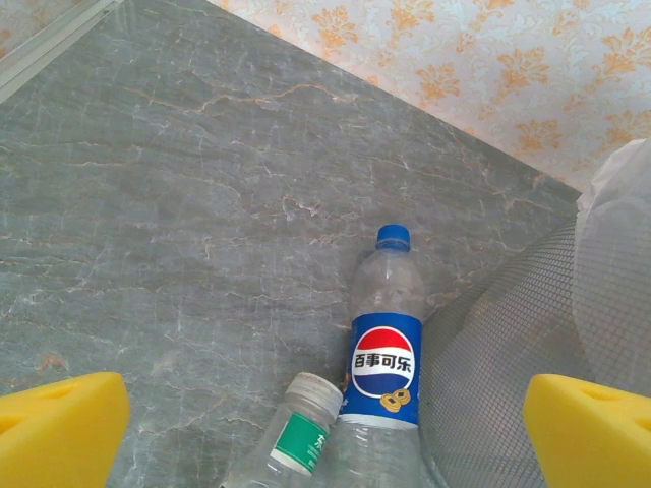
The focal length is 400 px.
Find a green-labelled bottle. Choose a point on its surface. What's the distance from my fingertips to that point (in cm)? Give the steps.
Where the fingertips would meet: pixel (325, 392), depth ≈ 9.4 cm
Green-labelled bottle: pixel (300, 436), depth ≈ 26.4 cm
Ahead = object depth − fingertip depth = 26.4 − 9.4 = 17.0 cm
Right of the fingertips ≈ -1.4 cm
Down from the fingertips ≈ 9.2 cm
Straight-line distance = √(ahead² + right² + down²) = √(17.0² + (-1.4)² + 9.2²) = 19.4 cm
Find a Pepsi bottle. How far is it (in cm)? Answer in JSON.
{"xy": [385, 356], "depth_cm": 29.3}
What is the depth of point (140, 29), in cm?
44.0
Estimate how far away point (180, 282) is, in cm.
33.3
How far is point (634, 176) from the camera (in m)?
0.173
